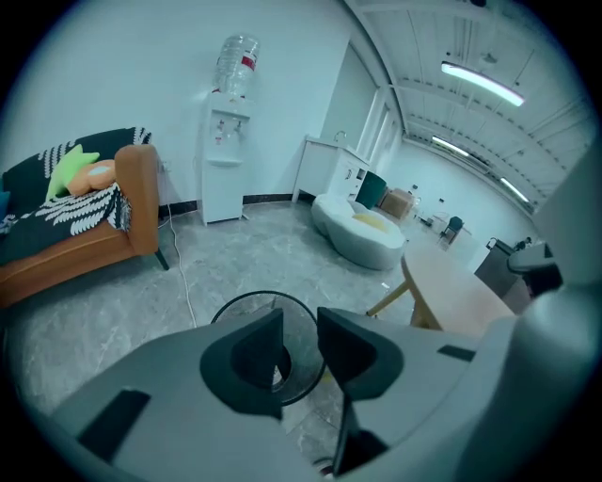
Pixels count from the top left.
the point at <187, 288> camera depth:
50cm
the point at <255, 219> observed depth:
114cm
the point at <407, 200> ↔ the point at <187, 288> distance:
416cm
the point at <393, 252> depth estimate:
89cm
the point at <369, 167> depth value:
189cm
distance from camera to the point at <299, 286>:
69cm
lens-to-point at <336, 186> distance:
150cm
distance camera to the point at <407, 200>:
294cm
